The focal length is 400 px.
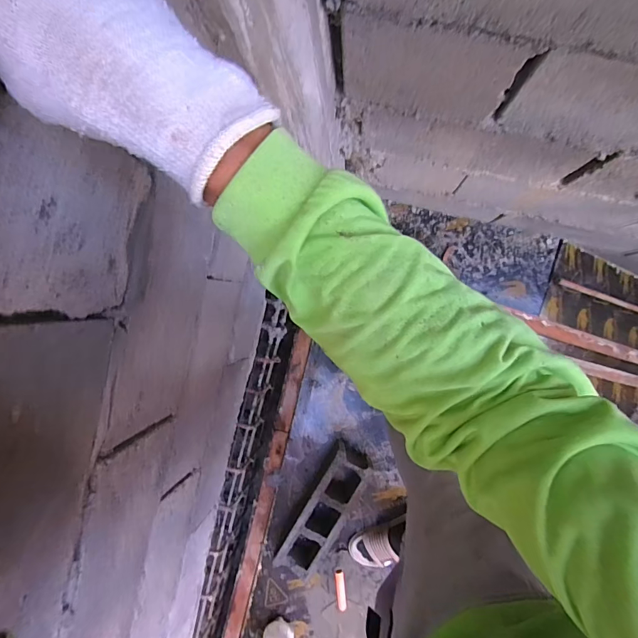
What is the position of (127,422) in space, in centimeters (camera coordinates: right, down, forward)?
(-25.2, 13.7, 52.1)

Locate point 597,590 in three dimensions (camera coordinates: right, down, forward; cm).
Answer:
(10.9, 10.6, 15.6)

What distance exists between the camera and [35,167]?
0.979ft

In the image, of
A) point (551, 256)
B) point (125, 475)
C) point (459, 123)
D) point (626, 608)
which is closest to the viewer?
point (626, 608)

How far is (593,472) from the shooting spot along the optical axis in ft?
0.555

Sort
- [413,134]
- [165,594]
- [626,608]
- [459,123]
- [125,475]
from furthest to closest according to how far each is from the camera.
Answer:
[165,594] → [413,134] → [459,123] → [125,475] → [626,608]

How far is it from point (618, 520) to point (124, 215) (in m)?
0.451

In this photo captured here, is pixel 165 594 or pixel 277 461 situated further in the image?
pixel 277 461

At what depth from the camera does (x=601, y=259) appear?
48.92 inches

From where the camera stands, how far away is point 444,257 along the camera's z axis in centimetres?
116.3

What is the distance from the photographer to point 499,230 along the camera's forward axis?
1.150 m

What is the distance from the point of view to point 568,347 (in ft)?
4.018

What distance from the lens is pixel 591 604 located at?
0.158 metres

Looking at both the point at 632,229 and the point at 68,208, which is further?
the point at 632,229

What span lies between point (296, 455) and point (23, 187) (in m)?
1.088

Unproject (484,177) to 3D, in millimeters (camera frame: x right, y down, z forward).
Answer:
(358, -306, 855)

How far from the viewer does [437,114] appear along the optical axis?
64.3 centimetres

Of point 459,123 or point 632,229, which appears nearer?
point 459,123

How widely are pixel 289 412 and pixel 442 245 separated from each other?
689 mm

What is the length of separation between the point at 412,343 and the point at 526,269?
43.35 inches

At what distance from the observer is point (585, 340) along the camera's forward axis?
120.0 cm

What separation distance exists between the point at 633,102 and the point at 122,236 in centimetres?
63.9

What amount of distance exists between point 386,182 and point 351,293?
2.991 feet
